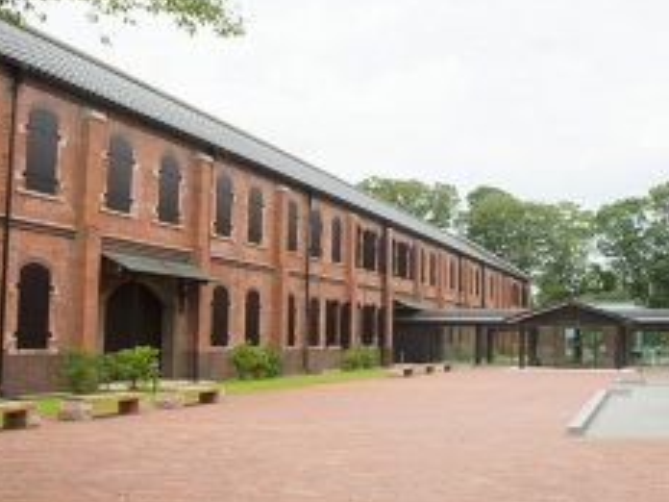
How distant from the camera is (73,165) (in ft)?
74.5

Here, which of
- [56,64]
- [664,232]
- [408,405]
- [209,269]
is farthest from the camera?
[664,232]

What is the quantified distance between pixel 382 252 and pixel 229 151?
48.7 feet

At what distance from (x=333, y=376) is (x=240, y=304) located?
435cm

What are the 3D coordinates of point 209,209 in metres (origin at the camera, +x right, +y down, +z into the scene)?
(-3.93, -1.33, 27.63)

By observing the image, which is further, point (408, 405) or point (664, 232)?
point (664, 232)

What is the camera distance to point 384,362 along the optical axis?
1621 inches

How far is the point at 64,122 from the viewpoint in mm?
22428

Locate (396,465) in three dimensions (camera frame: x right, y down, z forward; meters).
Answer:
(0.80, 2.66, 10.23)

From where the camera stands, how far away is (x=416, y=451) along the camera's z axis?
451 inches

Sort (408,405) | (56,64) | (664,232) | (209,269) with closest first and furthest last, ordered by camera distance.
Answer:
(408,405) → (56,64) → (209,269) → (664,232)

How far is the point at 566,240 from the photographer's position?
77.7 m

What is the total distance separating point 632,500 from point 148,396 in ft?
43.7

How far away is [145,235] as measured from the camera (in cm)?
2516

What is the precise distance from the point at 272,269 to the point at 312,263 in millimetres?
3535

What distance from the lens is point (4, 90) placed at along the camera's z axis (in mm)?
20626

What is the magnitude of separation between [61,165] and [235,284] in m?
8.37

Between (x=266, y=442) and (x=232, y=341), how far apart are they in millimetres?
16322

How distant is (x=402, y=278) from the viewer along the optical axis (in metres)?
45.1

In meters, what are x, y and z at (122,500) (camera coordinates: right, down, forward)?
(-2.01, 2.42, 8.31)

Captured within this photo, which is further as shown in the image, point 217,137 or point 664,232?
point 664,232

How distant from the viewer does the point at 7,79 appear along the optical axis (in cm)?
2066
